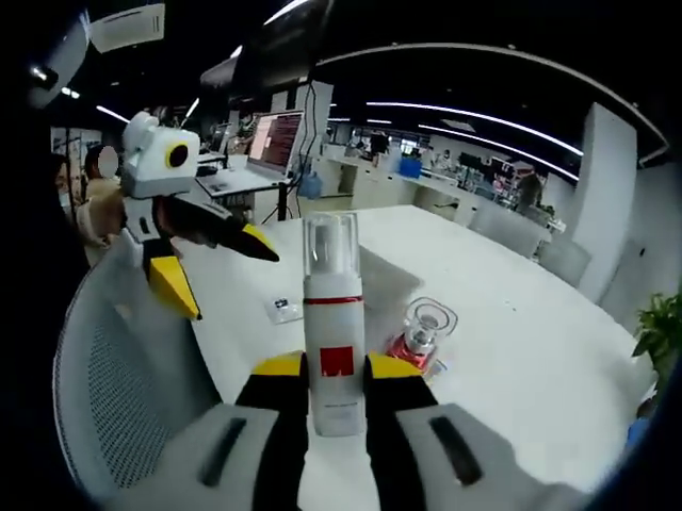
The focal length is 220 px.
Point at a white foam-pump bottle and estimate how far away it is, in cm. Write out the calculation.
Position in the image: (335, 319)
Edge pixels: (304, 326), (363, 323)
Size in the image = √((363 - 304)² + (326 - 323)²) = 59 px
Physical size ≈ 2.7 cm
Depth = focal length × physical size / size in the image = 220 × 2.7 / 59 = 10.1 cm
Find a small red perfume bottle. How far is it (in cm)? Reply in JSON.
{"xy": [418, 333], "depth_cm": 15.2}
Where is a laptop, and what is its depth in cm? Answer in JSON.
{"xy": [275, 137], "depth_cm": 69.7}
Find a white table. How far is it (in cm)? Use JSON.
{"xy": [512, 319], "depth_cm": 39.1}
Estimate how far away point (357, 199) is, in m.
3.21
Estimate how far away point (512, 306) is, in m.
0.44
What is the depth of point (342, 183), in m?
3.99
